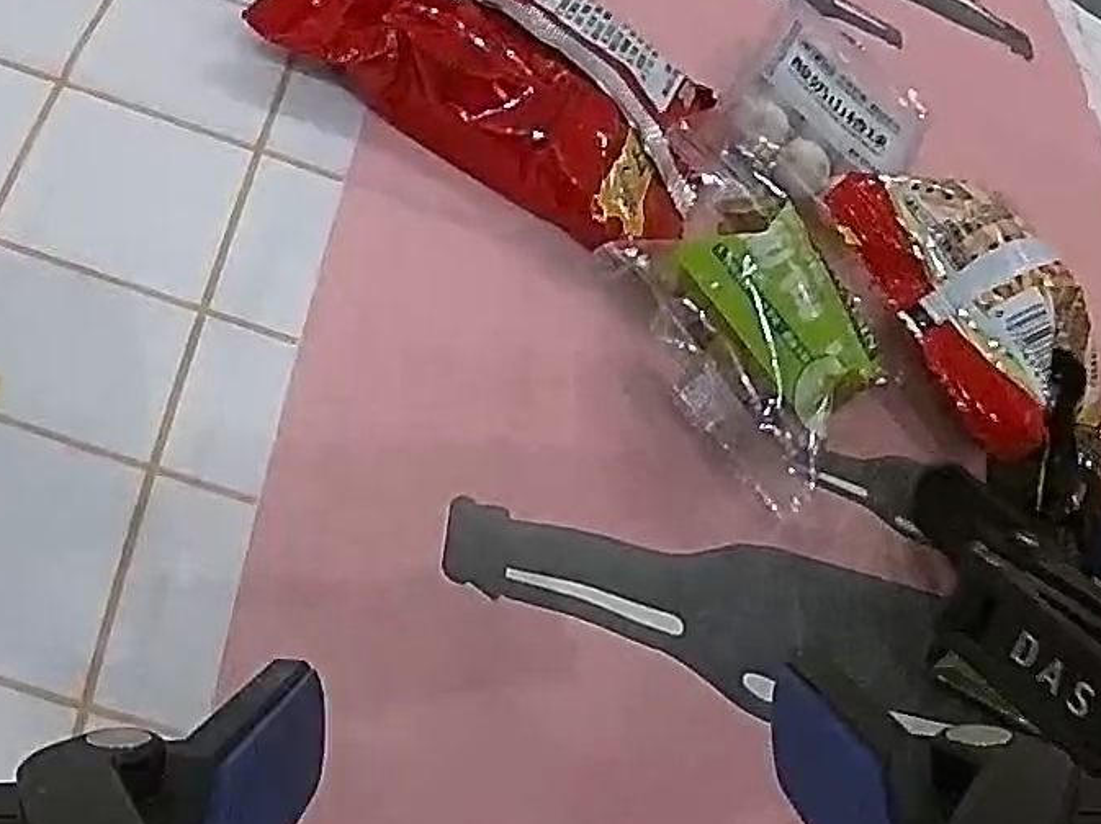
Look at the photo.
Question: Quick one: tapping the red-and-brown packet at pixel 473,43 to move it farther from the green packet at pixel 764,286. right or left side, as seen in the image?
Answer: Right.

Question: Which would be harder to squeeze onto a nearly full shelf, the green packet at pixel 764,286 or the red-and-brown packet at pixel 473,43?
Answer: The red-and-brown packet.

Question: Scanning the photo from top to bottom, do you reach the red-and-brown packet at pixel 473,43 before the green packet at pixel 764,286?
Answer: Yes.

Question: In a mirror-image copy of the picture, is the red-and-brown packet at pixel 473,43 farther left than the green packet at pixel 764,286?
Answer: No.

